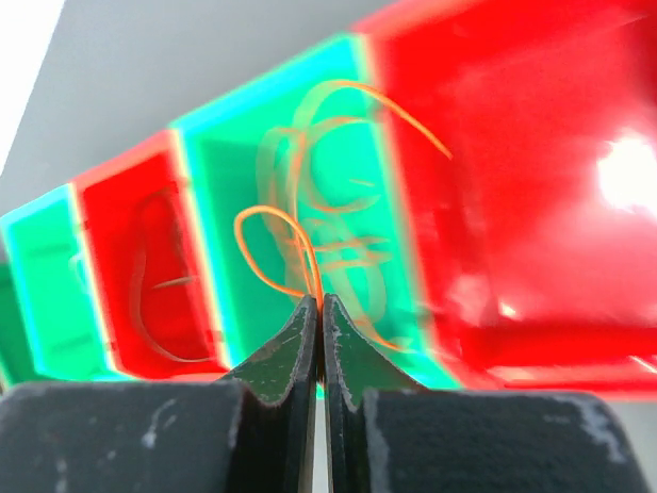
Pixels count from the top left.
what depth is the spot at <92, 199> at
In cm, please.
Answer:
About 29.6 cm.
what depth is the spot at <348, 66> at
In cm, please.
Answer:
About 17.7 cm.
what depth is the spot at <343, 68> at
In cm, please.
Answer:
About 17.9 cm.
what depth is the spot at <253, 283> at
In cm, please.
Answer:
About 24.5 cm.
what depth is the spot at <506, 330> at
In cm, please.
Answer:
About 22.7 cm.
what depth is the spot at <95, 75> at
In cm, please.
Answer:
About 40.1 cm.
